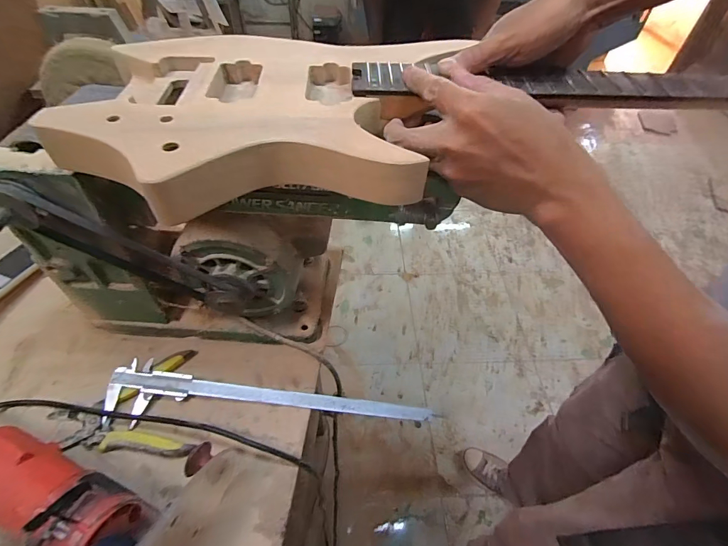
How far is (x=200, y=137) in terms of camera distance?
0.884ft

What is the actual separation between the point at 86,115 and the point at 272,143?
14.5cm

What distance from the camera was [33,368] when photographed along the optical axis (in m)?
0.461

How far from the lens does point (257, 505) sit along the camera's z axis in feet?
1.264

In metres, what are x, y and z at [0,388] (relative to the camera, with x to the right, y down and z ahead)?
(-0.430, 0.137, 0.444)

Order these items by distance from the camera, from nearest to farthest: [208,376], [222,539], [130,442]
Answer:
[222,539], [130,442], [208,376]

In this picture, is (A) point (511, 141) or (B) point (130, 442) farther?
(B) point (130, 442)

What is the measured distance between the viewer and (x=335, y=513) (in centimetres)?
98.2

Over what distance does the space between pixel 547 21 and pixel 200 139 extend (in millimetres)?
294

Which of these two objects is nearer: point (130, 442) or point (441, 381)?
point (130, 442)

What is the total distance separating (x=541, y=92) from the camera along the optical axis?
1.075ft

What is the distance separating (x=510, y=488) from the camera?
37.30 inches

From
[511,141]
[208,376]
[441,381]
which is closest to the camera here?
[511,141]

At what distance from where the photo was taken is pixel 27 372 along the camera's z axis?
18.00 inches

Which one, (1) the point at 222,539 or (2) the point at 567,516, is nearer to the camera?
(1) the point at 222,539

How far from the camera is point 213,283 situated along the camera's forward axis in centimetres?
40.0

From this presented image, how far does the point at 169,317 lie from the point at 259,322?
0.116 meters

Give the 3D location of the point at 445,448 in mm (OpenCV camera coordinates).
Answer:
(242, 520, 1107)

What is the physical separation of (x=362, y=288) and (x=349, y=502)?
2.390 ft

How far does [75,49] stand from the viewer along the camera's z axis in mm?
750

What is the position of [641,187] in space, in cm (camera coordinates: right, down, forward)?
(145.7, -44.9, 196.7)

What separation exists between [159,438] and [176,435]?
0.67 inches

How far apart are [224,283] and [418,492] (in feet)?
3.000
